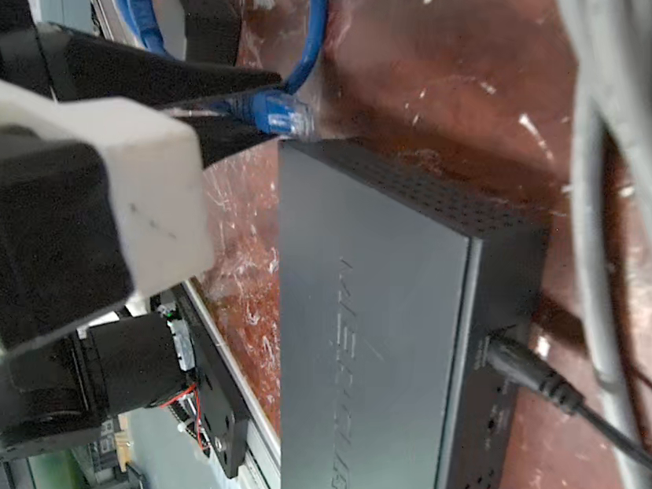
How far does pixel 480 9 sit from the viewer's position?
13.8cm

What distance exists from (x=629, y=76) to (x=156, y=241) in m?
0.093

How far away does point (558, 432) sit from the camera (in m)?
0.132

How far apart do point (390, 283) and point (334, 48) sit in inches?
3.78

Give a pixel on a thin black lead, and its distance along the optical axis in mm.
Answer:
(535, 380), 116 mm

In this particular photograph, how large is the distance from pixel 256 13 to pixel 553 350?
0.638 feet

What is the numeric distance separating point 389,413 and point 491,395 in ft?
0.111

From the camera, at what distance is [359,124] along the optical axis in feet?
0.638

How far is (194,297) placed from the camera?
0.416m

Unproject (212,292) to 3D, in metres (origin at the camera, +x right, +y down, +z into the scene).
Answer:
(-0.072, 0.032, 0.378)

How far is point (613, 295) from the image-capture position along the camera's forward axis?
0.113 meters

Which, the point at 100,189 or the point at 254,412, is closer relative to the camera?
the point at 100,189

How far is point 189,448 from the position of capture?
510mm

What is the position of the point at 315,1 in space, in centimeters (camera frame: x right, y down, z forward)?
(-0.2, -7.9, 19.7)

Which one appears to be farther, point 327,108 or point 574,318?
point 327,108

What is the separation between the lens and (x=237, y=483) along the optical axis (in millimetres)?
383

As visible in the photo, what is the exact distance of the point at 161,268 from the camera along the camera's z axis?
11.7cm

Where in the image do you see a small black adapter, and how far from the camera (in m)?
(201, 21), 0.263 m
